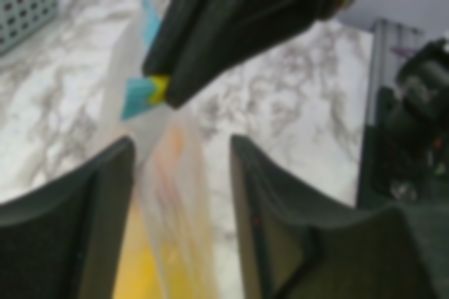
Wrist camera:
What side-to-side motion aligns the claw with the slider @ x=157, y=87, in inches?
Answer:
0.3 in left.
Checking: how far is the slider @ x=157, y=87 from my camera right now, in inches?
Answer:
About 5.5 in.
